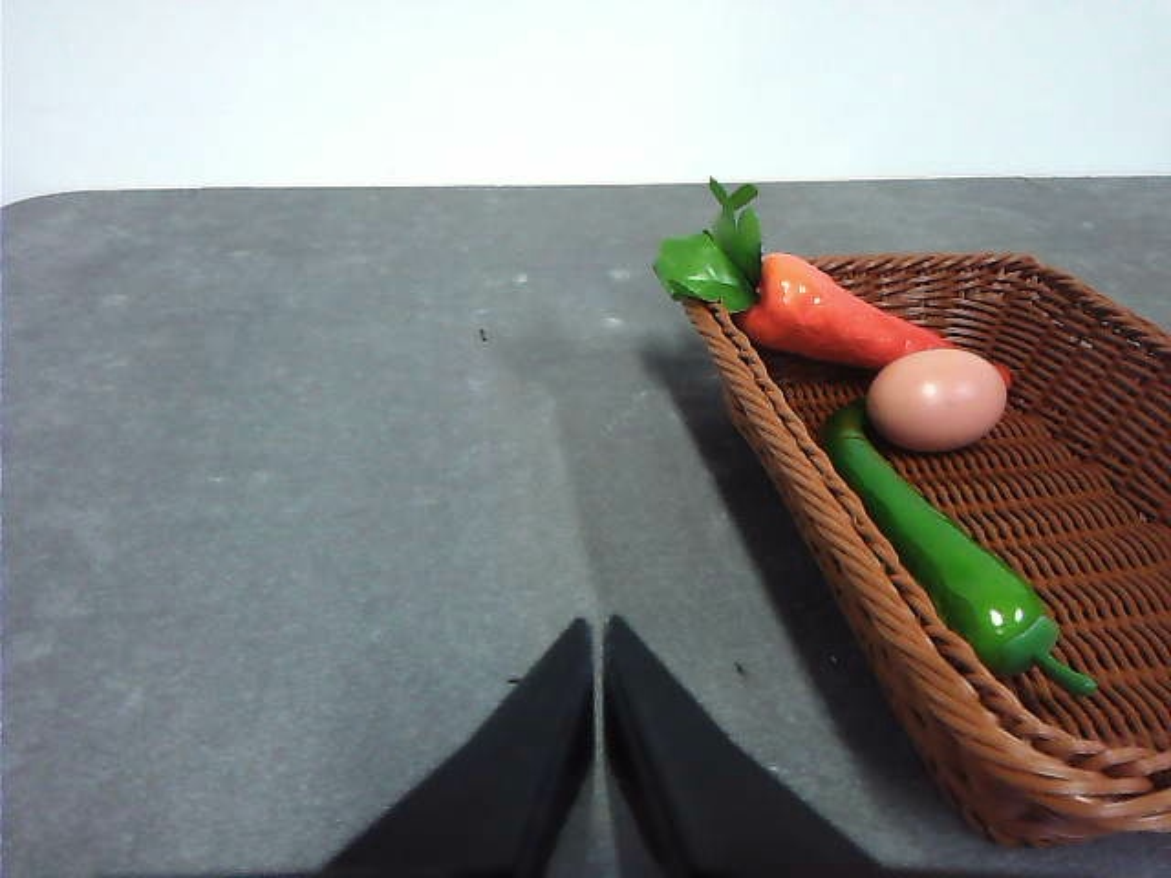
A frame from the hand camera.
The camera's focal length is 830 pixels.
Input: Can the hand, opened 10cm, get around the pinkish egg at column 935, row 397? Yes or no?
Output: yes
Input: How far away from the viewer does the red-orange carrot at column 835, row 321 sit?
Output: 37.5cm or so.
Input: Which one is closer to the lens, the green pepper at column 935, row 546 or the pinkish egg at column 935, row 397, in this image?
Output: The green pepper, by the look of it.
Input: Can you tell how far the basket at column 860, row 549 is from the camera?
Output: It's roughly 22.8cm from the lens.
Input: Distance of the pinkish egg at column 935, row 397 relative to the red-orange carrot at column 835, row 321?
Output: Looks like 5.8cm.
